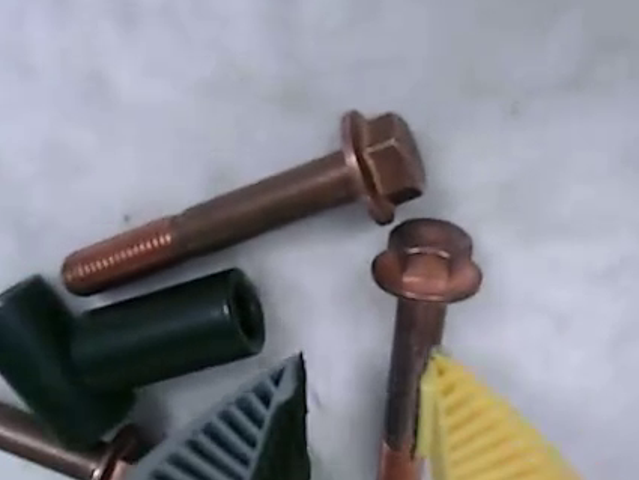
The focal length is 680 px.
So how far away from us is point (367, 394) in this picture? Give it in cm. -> About 14.5 cm
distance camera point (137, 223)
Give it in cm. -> About 13.5 cm
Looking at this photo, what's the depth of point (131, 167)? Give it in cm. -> About 13.1 cm
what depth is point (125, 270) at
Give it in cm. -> About 12.9 cm
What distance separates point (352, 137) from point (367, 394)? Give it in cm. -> About 6.1 cm
